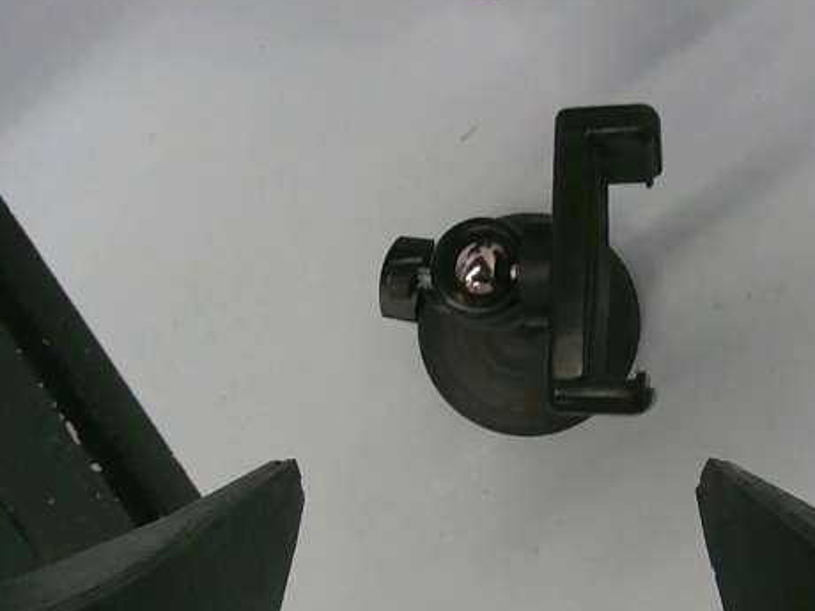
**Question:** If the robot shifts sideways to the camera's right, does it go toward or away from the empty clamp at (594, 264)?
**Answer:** Toward.

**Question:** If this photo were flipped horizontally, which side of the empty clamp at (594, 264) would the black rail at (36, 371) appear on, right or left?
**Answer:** Right.

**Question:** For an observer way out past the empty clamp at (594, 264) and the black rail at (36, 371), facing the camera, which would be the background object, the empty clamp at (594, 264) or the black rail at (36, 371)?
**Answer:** The empty clamp.

